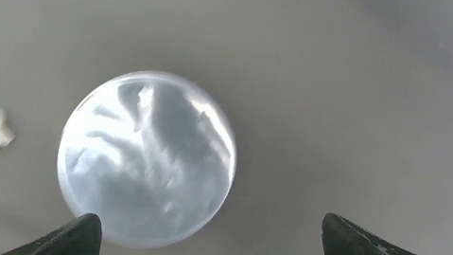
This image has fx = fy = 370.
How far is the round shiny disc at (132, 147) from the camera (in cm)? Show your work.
Actual span ≈ 8.9 cm
Opposite edges: (79, 106), (216, 211)
Span in the image = √((216 − 79)² + (211 − 106)²) = 173 px
Distance from the camera = focal length × actual span ÷ span in the image = 370 × 8.9 ÷ 173 = 19.0 cm
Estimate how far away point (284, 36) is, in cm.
18.9
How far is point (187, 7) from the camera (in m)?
0.17
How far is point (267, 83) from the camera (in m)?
0.19
